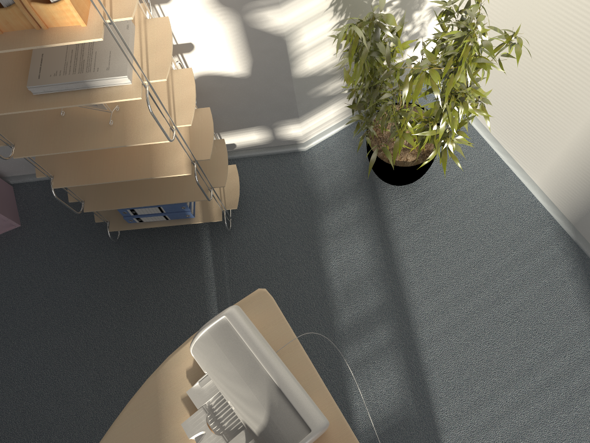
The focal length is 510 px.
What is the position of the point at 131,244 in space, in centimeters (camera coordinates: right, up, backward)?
(-82, -12, -255)

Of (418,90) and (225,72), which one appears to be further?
(225,72)

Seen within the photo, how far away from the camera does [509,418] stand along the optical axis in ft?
6.89

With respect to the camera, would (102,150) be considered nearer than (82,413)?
Yes

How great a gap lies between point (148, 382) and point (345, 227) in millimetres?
1221

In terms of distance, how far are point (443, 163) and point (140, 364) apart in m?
1.59

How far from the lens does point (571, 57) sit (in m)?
1.80

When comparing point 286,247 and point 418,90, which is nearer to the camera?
point 418,90

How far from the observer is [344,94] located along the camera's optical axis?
2.45 meters

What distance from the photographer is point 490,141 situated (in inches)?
99.5

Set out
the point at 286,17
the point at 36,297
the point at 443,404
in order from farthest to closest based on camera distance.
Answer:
the point at 36,297 → the point at 443,404 → the point at 286,17

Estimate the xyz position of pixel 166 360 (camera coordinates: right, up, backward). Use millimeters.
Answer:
(-400, -433, -1596)

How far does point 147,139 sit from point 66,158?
0.51 metres

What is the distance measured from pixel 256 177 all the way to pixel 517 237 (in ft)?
4.23

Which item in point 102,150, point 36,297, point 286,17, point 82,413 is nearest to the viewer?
point 286,17

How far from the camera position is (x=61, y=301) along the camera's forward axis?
8.13 ft

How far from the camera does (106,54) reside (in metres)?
1.50

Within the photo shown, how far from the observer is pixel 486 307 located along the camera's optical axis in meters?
2.27

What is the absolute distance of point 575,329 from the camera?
219 cm

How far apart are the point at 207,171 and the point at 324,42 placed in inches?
28.5

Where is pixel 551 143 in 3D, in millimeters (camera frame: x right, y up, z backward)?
(1082, 327, -2154)

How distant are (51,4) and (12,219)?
5.60 feet

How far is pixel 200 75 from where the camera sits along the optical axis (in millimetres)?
2062
